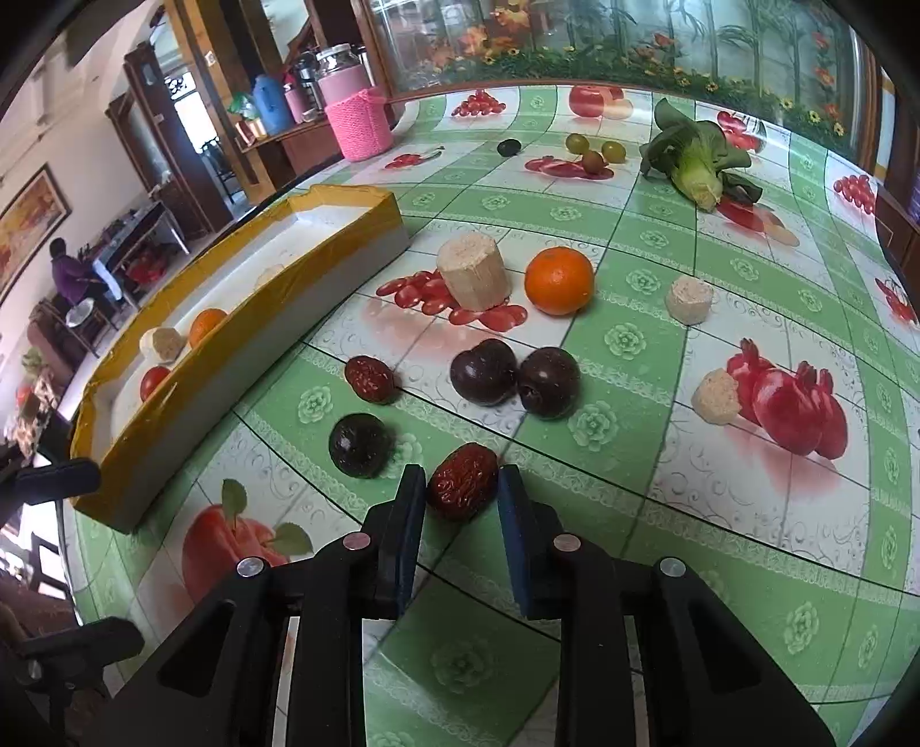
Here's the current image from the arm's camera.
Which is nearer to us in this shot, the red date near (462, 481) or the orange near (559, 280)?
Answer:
the red date
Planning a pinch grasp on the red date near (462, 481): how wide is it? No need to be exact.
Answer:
3 centimetres
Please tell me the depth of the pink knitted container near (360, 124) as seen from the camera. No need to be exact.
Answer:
37 centimetres
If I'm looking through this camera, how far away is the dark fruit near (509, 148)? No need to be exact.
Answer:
31 centimetres
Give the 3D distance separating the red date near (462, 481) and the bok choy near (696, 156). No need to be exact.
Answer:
31 centimetres
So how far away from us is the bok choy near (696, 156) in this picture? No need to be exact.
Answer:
20 centimetres
